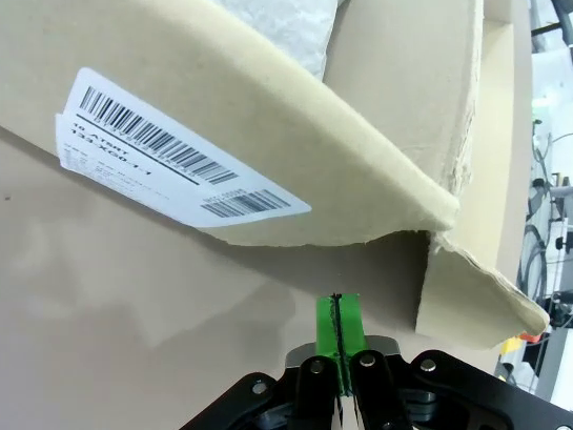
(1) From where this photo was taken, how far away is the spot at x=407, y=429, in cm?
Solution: 7.3
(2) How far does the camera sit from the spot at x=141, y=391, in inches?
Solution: 5.6
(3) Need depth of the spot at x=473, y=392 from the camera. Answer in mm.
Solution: 84
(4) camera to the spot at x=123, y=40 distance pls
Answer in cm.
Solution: 4.3
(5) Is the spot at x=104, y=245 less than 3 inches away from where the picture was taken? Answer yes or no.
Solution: no
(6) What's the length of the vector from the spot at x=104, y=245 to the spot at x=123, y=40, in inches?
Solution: 4.4
